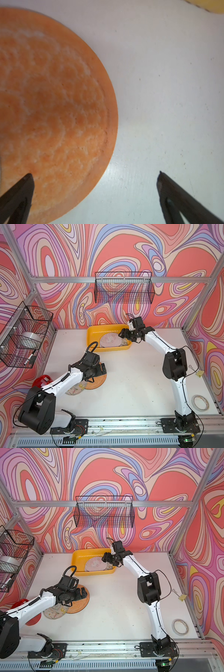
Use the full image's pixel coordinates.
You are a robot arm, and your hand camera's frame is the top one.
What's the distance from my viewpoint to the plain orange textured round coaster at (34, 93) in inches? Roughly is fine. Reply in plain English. 5 inches, roughly.
